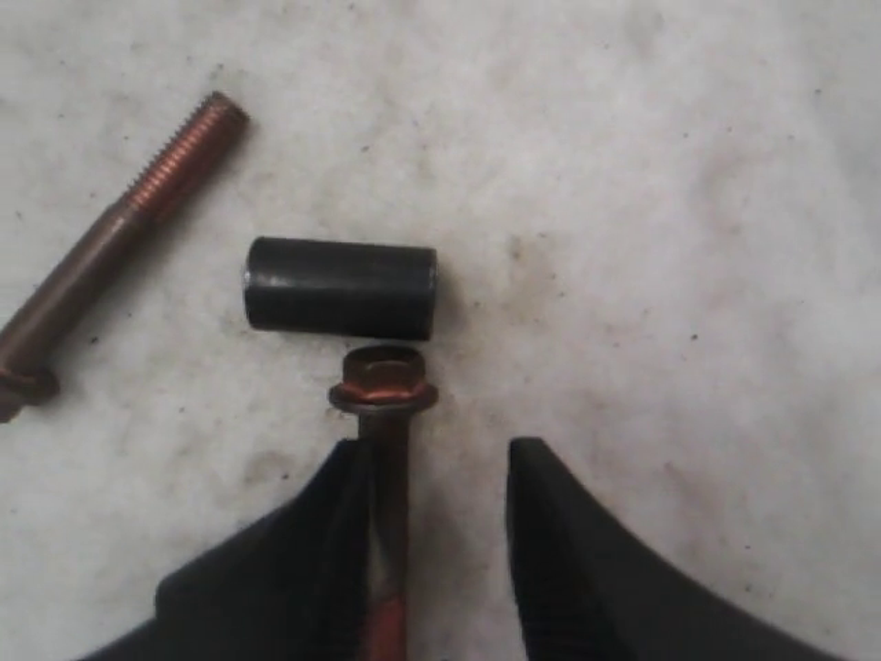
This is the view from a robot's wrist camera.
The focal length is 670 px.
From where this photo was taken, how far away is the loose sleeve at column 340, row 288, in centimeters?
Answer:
11.9 cm
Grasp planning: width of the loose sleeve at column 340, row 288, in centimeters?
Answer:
1.6 cm
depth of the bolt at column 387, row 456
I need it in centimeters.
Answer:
12.4 cm
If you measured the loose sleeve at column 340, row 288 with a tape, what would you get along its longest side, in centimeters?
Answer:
3.4 cm
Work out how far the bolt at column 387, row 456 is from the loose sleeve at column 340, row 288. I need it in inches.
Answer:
1.3 in
